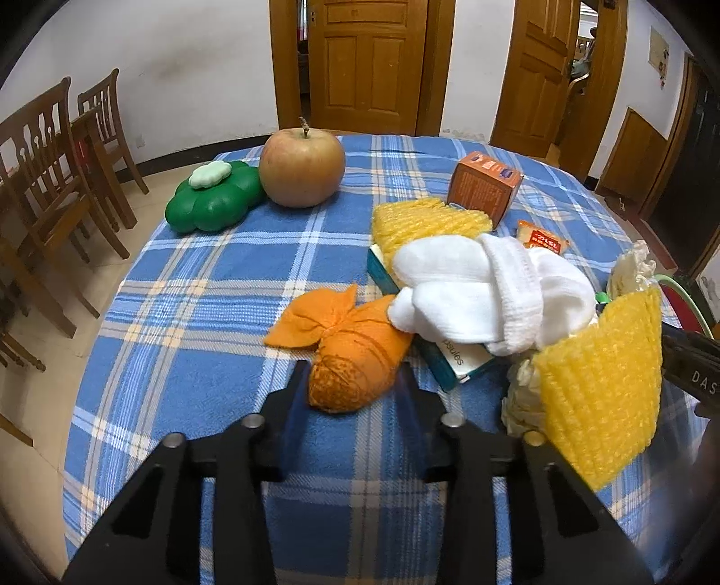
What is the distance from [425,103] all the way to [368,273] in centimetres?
175.1

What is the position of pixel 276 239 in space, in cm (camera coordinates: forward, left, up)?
(18.8, 5.7, 4.1)

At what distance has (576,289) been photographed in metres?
0.078

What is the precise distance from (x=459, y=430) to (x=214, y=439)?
2.87 inches

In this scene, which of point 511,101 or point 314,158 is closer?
point 314,158

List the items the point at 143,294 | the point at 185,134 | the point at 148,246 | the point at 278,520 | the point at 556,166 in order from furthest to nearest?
the point at 556,166
the point at 185,134
the point at 148,246
the point at 143,294
the point at 278,520

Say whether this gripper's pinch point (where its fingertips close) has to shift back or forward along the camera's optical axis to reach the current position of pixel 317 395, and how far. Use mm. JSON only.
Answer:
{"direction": "back", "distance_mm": 24}

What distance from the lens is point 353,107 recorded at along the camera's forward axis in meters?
1.618

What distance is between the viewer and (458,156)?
0.919 ft

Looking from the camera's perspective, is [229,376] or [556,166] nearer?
[229,376]

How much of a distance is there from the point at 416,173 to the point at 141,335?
0.271 meters

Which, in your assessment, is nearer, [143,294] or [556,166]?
[143,294]

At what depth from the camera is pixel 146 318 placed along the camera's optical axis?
0.143 meters

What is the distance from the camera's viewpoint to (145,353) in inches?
5.04

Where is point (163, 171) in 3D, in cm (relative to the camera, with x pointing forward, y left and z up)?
(154.2, 145.1, 94.2)

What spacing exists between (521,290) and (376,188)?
0.584ft

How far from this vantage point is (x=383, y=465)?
0.102 m

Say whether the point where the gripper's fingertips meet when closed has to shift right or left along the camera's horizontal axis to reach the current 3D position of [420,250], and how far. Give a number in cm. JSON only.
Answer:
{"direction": "right", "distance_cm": 2.7}

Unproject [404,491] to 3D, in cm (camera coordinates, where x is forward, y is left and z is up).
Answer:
(9.4, -2.0, -8.1)

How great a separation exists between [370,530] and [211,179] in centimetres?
24.9

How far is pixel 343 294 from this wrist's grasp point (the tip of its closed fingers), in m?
0.038

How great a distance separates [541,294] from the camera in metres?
0.084

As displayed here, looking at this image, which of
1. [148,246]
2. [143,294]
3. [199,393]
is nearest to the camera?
[199,393]

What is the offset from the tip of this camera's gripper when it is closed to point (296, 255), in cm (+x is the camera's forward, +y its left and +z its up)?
(4.8, 4.0, 6.2)

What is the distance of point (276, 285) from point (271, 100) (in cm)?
166.7

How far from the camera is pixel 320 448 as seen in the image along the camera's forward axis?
0.106 m

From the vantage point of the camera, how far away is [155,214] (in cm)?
119.0
